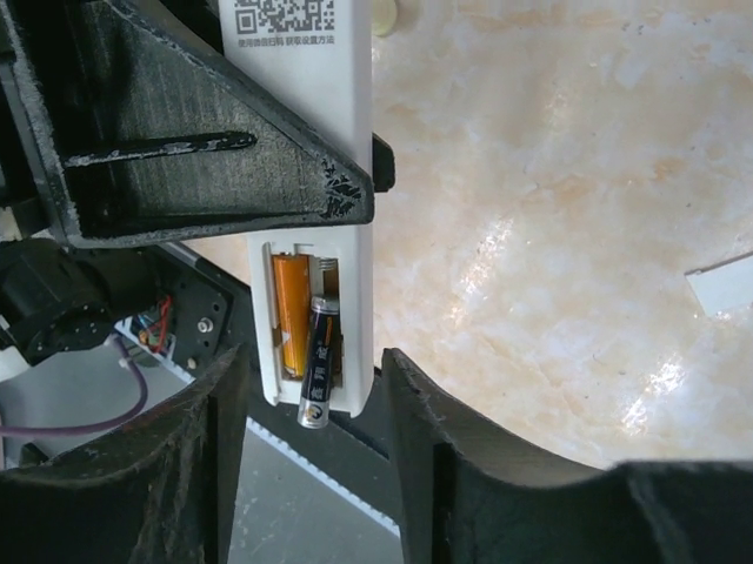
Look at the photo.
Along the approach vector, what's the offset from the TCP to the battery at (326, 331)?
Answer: 0.4 inches
